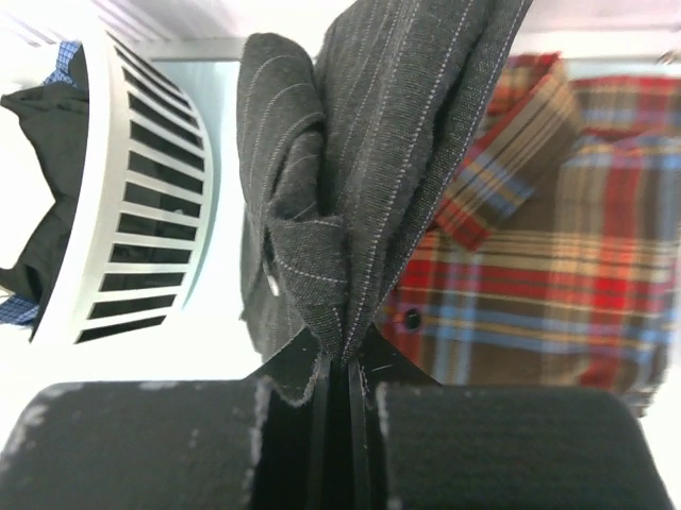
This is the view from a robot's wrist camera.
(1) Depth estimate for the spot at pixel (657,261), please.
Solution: 9.7 inches
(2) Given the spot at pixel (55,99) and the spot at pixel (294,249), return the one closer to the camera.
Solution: The spot at pixel (294,249)
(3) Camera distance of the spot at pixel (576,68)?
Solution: 13.0 inches
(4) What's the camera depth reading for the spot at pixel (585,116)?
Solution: 10.2 inches
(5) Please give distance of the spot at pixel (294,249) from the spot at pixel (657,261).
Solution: 9.8 inches
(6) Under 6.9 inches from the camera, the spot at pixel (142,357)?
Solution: No
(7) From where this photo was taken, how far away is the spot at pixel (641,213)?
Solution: 9.8 inches
